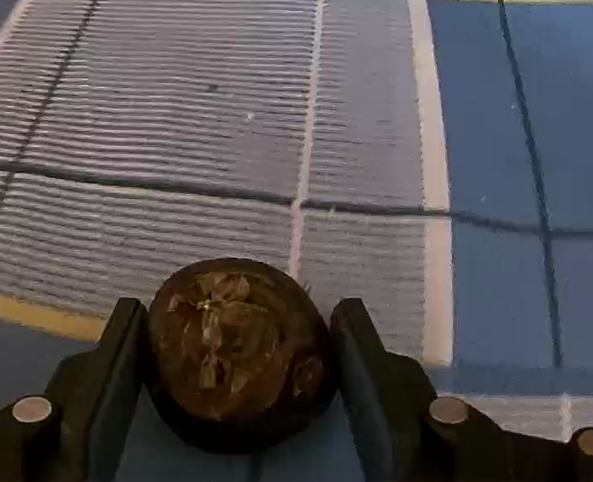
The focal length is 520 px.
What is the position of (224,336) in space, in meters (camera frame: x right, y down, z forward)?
(-0.014, 0.019, 0.100)

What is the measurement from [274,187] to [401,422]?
3.44 inches

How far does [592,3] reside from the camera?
0.558 ft

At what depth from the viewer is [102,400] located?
3.08 inches

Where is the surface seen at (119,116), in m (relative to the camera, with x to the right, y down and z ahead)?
(-0.059, -0.041, 0.161)

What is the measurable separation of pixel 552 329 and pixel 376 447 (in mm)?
78

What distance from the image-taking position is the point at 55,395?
0.079 m

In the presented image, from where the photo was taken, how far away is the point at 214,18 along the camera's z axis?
0.598 feet

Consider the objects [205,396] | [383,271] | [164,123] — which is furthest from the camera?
[164,123]

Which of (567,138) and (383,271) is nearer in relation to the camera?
(383,271)

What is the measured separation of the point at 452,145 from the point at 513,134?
0.079 ft

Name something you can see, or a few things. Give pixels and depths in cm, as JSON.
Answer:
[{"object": "dark round fruit", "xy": [239, 353], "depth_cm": 9.9}]

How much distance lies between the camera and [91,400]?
0.254 feet

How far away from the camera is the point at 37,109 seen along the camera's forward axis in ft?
0.532

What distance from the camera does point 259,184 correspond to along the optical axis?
15.0cm

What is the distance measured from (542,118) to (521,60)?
28 mm

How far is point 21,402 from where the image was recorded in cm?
7.3

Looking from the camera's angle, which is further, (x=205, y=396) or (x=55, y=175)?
(x=55, y=175)
